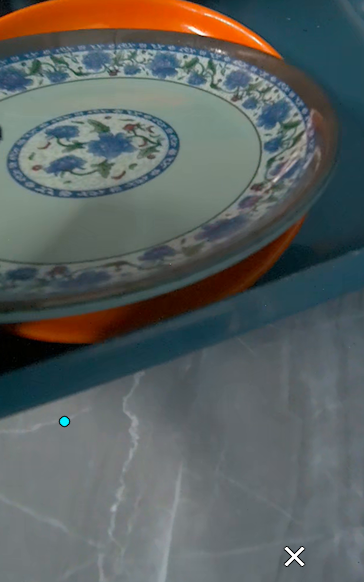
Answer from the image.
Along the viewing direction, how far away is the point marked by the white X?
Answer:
Approximately 14.0 centimetres
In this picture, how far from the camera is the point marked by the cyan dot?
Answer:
Approximately 15.2 centimetres
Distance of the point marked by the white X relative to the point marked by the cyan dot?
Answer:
Approximately 8.2 centimetres
